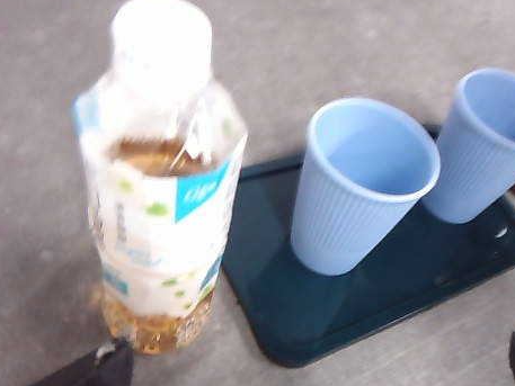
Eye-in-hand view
To make more packing room between the gripper and the bottle seen at (162, 132), which direction should the bottle seen at (162, 132) be pushed, as seen from the camera, right or left?
left

For someone standing across from the camera and looking straight back at it, is the blue cup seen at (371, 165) to the left or right of the bottle seen at (162, 132)?
left

Of the statements the cap seen at (160, 30) is nearer or the blue cup is nearer, regarding closeness to the lens, which one is an error?
the blue cup is nearer

In top-left-origin pixel coordinates, is the y of the bottle seen at (162, 132) minus the y of the cap seen at (160, 30) negative or positive?
positive

If the robot clears objects from right to left in the image, which does it pick first, the blue cup or the cap seen at (160, 30)?
the blue cup

To set a sponge in the opposite half of the image from the cap seen at (160, 30), should the robot put it in the right or left half?
right

